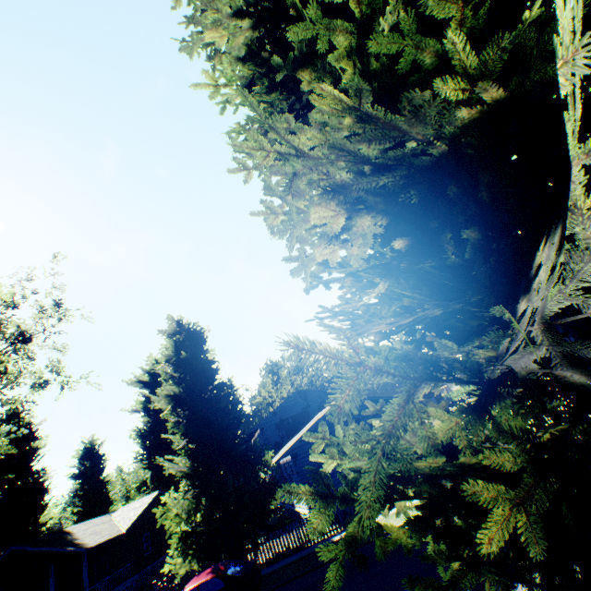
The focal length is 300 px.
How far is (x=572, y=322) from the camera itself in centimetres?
327

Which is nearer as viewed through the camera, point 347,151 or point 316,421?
point 347,151

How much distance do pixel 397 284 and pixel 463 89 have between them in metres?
2.05

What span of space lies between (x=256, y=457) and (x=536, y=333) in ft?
58.9

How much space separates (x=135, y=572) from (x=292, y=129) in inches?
1426

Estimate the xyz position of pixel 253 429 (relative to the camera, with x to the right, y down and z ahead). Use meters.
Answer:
(-4.21, 13.47, 29.62)

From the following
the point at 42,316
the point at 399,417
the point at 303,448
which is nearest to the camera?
the point at 399,417

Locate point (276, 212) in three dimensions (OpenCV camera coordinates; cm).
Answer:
(-27, -117, 418)

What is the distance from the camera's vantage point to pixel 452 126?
2.45 metres

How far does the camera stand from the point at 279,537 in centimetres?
1611

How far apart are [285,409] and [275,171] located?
3045 centimetres

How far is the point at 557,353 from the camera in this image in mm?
1786

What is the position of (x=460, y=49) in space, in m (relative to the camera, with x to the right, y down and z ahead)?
(1.25, -1.87, 2.24)

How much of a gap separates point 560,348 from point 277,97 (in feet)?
18.6

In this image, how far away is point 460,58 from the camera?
89.5 inches

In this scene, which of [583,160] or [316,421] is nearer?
[583,160]

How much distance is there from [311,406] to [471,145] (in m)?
32.8

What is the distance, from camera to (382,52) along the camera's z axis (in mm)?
2590

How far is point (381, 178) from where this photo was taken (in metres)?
3.09

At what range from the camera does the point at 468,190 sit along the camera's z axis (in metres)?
2.57

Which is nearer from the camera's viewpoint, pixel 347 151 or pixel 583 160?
pixel 583 160

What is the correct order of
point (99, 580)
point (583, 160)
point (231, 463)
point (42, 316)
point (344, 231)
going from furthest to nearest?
point (99, 580) > point (231, 463) > point (42, 316) > point (344, 231) > point (583, 160)

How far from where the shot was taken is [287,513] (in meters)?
26.9
